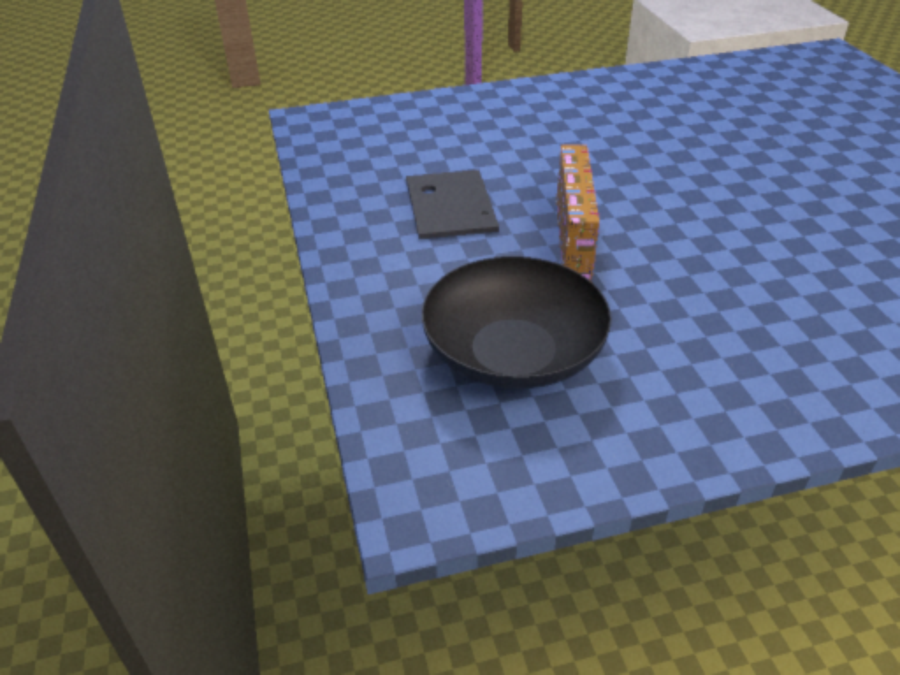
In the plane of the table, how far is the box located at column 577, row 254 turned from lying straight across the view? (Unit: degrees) 87
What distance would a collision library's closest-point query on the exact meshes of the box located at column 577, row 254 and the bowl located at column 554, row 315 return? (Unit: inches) 1.8
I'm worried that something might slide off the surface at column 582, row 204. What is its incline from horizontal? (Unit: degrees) 0
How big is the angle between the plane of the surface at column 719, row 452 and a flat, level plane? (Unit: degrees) 0
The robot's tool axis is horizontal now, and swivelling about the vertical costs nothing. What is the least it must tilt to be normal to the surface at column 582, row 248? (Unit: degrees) 0
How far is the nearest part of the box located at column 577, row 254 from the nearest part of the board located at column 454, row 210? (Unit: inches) 3.9
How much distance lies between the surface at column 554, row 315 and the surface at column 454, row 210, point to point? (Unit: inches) 12.6
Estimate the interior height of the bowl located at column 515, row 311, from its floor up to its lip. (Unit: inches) 2.5
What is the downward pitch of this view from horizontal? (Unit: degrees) 41
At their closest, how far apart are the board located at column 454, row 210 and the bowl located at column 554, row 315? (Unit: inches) 6.6
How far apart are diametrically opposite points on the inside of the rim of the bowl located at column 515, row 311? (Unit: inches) 9.8
